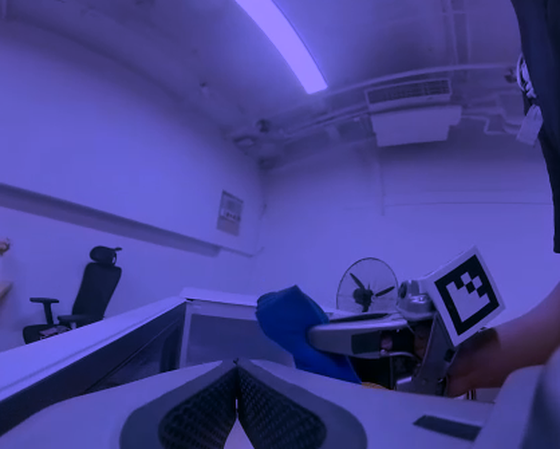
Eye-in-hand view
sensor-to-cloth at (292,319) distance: 0.21 m
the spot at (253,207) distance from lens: 3.23 m
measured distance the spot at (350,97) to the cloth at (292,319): 2.77 m
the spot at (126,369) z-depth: 0.09 m
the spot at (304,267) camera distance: 2.71 m
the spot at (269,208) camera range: 3.31 m
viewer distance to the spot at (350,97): 2.30 m
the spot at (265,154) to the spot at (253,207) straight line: 0.88 m
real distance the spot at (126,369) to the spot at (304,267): 2.69 m
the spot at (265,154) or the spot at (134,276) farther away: The spot at (265,154)
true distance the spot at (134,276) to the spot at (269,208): 2.25 m
